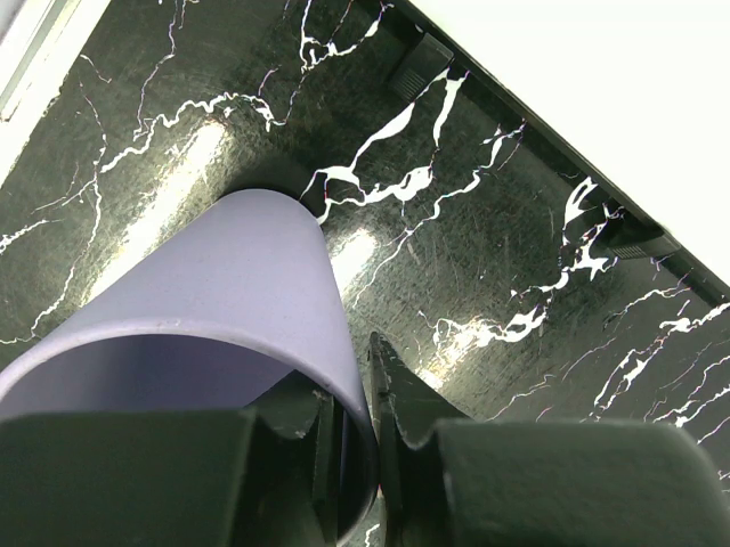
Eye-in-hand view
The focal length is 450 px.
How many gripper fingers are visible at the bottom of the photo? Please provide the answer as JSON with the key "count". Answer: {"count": 2}
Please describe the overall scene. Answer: A gripper with dark fingers is positioned at the rim of a pale purple, cup-like vessel. The vessel rests on a glossy black surface with white, marble-like veining that reflects bright light. A plain white object with a dark edge occupies the upper right corner.
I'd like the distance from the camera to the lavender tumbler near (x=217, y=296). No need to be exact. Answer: 9 centimetres
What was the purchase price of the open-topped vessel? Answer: The photo cannot tell its price.
